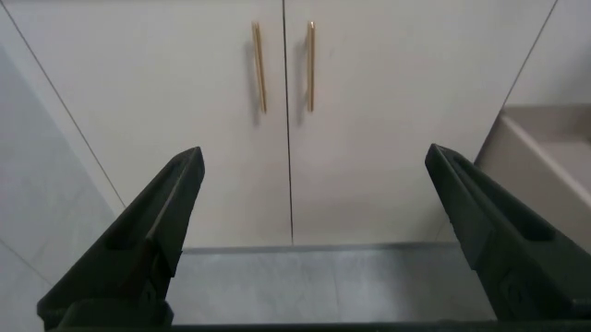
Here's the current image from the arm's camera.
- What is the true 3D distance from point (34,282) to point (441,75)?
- approx. 78.5 cm
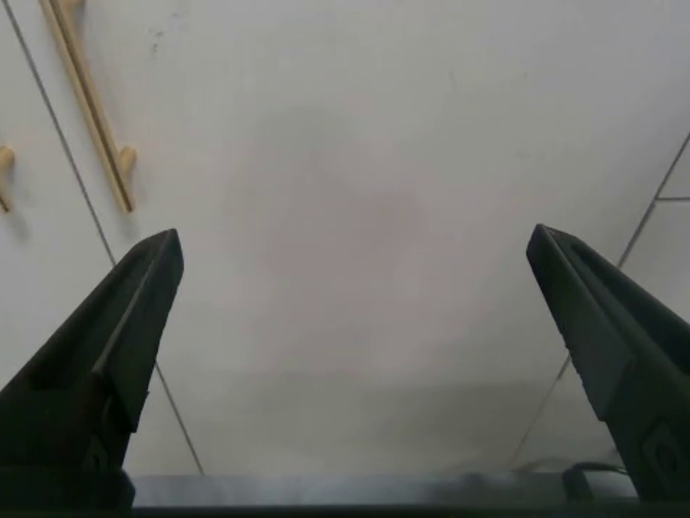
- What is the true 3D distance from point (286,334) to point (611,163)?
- approx. 28.7 cm
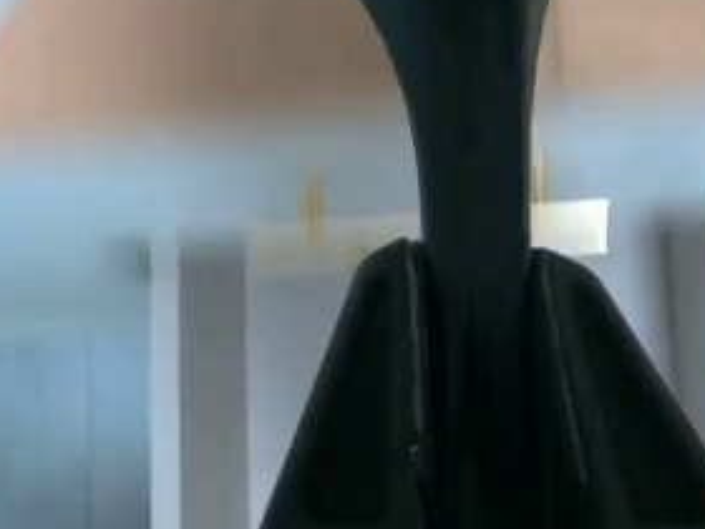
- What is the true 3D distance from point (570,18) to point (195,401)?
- approx. 36.5 cm
